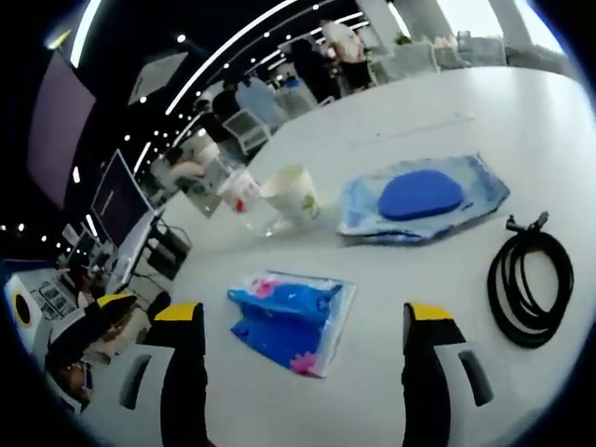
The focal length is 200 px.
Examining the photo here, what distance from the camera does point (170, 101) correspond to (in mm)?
3134

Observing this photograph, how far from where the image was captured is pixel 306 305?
0.578 feet

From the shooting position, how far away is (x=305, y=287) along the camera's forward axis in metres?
0.209

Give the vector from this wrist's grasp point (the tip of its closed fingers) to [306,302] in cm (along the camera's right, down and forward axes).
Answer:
(-0.6, 2.7, 5.8)

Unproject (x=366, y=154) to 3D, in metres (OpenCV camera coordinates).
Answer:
(0.124, -0.127, 0.351)

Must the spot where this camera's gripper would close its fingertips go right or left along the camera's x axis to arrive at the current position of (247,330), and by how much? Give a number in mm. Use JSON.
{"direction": "left", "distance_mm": 75}

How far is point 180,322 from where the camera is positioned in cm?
6.7

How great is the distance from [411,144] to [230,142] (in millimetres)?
2914

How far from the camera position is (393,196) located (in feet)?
0.735

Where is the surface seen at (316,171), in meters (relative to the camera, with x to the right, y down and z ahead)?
(0.030, -0.101, 0.406)

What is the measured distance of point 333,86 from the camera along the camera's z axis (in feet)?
6.774

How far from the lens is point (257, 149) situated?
92.88 inches

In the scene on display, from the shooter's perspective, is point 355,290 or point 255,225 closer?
point 355,290

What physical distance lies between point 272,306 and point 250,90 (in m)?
2.851

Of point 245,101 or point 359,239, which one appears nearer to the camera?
point 359,239

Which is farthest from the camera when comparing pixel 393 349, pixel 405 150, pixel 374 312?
pixel 405 150

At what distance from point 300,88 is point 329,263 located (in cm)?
257.2

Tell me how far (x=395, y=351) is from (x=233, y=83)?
3.182m

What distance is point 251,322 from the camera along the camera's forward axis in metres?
0.202

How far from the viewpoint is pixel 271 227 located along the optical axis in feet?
1.123

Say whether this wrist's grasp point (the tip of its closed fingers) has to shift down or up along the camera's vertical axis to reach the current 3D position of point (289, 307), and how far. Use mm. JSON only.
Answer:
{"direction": "down", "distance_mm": 29}

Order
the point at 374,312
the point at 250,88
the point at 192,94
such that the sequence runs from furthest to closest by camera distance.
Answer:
the point at 192,94 → the point at 250,88 → the point at 374,312

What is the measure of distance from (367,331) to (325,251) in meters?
0.115

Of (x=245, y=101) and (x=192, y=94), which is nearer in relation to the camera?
(x=245, y=101)

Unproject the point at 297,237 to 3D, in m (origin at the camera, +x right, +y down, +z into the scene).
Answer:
(-0.006, 0.025, 0.293)

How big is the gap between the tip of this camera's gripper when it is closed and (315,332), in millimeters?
55

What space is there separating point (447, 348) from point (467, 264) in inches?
3.15
